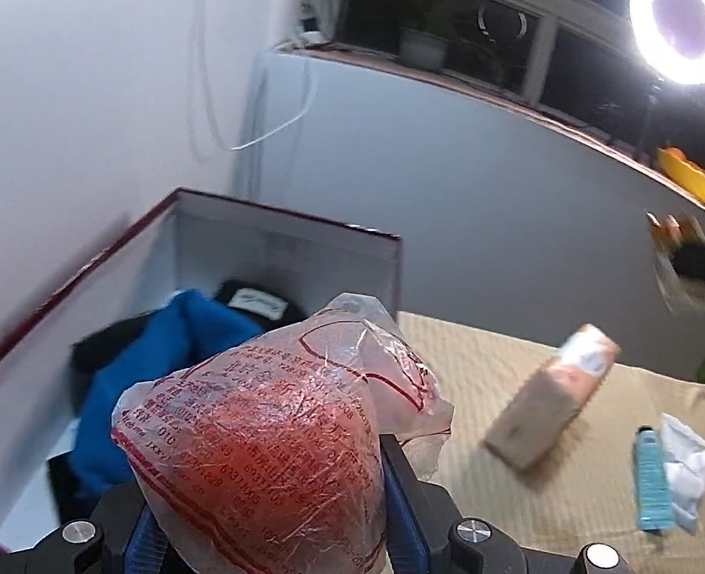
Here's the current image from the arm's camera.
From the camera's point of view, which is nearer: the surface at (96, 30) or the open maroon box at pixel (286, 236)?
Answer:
the surface at (96, 30)
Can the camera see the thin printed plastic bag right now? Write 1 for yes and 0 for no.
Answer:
1
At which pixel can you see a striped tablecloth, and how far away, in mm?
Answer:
(500, 500), 277 mm
